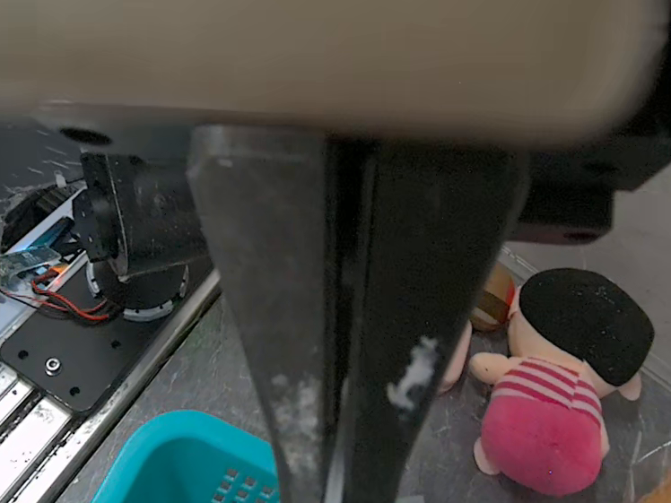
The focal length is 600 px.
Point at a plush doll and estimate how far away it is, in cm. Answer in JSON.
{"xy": [581, 333], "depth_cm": 48.3}
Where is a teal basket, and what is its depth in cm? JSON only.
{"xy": [187, 490], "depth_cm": 33.7}
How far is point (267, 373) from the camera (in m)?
0.085
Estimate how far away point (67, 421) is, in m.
0.391
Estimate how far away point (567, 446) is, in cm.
44.2
